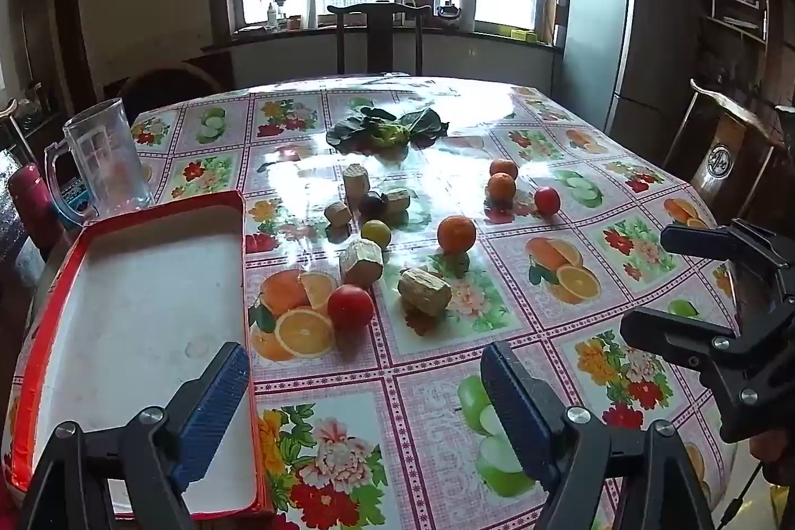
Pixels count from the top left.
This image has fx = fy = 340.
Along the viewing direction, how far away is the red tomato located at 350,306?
roughly 0.231 m
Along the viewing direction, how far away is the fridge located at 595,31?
roughly 1.069 m
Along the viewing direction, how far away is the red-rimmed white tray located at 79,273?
roughly 0.268 m
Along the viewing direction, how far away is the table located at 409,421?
roughly 0.189 m
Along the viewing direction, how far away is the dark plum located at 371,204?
roughly 0.332 m
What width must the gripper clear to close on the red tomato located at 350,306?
roughly 0.032 m
